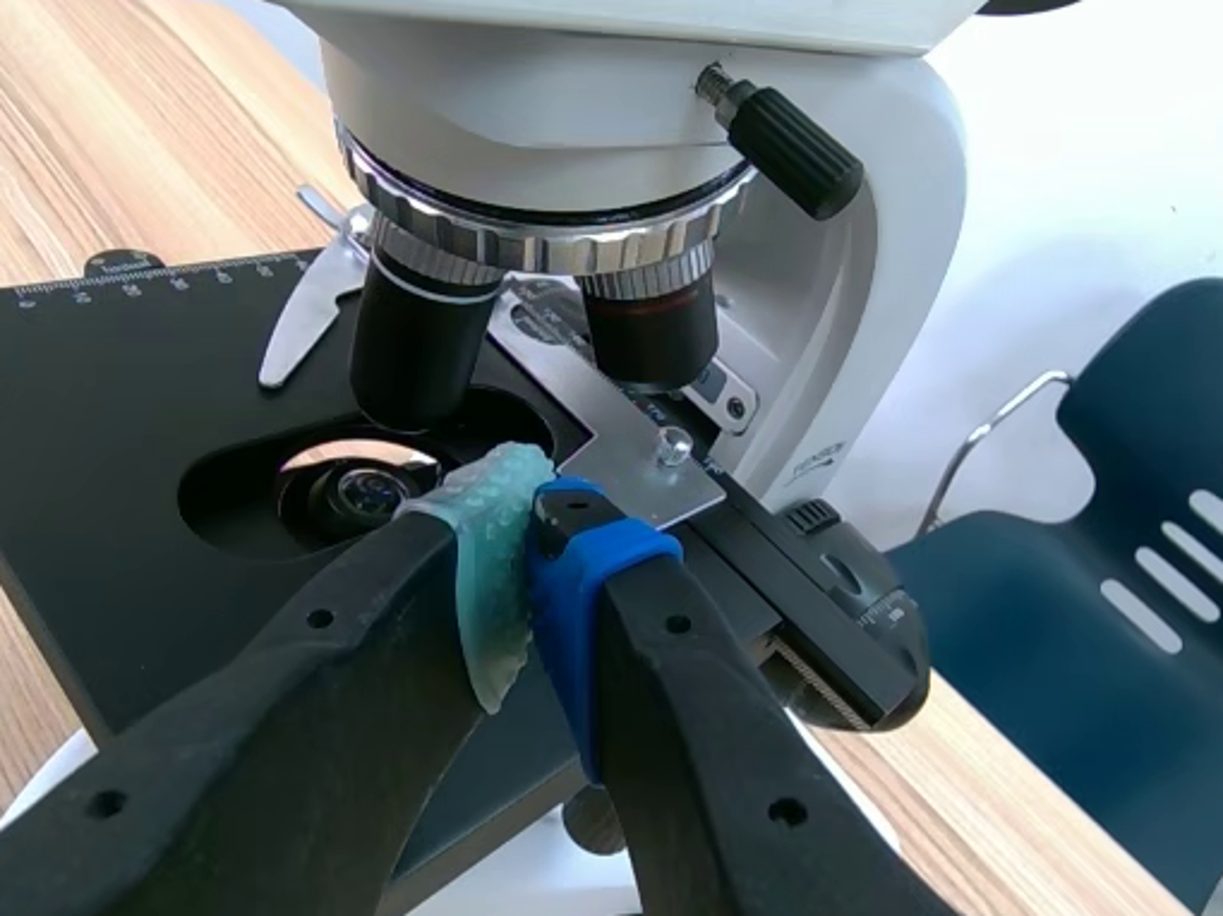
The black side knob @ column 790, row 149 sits 11.6 cm from the camera.
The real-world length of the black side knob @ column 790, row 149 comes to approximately 2.6 cm.
